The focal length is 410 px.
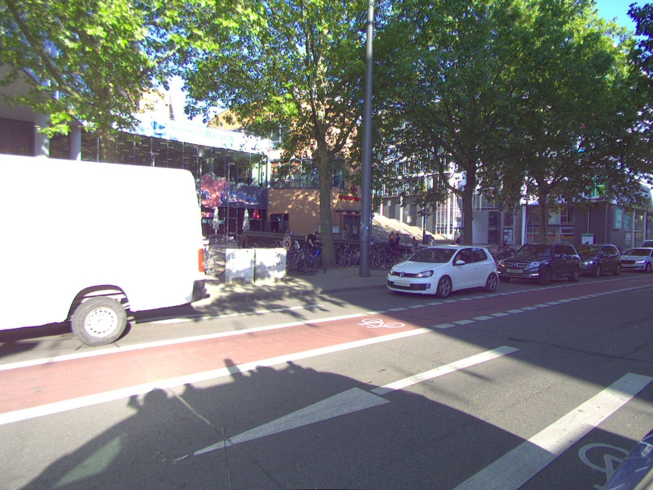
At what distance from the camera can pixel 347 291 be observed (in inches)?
472

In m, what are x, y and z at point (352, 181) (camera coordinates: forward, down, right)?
(18.59, -2.81, 1.15)

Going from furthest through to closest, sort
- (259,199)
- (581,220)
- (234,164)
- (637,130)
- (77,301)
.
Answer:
(581,220), (234,164), (259,199), (637,130), (77,301)

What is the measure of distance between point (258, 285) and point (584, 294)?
955 centimetres

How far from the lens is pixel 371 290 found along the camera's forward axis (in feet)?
39.8

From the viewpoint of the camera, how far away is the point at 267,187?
1831 inches

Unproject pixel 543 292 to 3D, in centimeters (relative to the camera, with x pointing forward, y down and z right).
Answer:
(1245, 139, 664)

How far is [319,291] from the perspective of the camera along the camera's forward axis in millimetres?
11811

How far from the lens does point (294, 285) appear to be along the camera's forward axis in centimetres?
1204

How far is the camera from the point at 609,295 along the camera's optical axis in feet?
38.7

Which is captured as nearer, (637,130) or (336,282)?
(336,282)

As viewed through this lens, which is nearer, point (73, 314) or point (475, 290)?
point (73, 314)

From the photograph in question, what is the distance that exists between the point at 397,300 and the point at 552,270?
8.42m

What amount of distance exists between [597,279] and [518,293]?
7.68 meters

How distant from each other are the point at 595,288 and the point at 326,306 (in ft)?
32.9

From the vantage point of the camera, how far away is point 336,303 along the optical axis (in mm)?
9765

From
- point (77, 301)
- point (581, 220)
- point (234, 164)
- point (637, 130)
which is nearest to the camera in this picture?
point (77, 301)

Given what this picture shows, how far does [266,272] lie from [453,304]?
5.74 m

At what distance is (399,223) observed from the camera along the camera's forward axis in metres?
73.6

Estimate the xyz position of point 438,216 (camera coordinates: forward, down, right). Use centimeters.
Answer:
(7409, -507, 2040)

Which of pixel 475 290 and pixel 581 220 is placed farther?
pixel 581 220

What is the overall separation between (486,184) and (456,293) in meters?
25.1

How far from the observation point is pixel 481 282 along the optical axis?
40.5 feet
